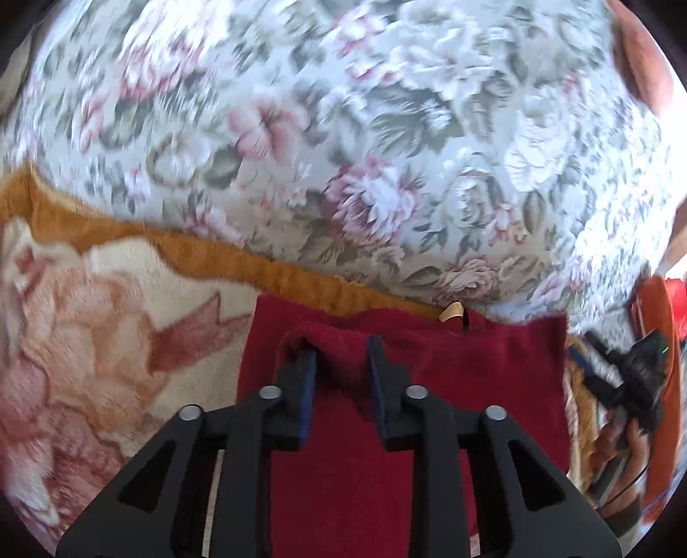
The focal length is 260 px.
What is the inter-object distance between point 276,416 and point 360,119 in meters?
0.21

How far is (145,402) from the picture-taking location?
13.6 centimetres

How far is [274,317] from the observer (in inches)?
6.86

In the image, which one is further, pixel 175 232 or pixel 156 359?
pixel 175 232

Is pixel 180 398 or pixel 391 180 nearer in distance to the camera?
pixel 180 398

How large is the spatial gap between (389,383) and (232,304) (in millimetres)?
171

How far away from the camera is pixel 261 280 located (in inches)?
9.31

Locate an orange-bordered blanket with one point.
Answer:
[107, 343]

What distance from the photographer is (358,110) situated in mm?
180

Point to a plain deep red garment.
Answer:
[429,378]

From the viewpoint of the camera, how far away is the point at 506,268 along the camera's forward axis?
27.3 centimetres

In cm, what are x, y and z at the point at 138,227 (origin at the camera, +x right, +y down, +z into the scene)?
(-20.9, -5.5, 21.2)

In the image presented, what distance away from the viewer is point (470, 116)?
0.611ft

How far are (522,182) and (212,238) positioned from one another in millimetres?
328

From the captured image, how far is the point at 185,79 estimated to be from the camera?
144mm

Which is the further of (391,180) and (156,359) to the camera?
(391,180)

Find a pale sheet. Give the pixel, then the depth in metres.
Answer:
(343, 150), 0.194 metres

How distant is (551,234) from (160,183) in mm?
445

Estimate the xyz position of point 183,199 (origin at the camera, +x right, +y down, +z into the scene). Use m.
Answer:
(-0.144, -0.075, 0.205)

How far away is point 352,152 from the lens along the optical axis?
0.641 feet
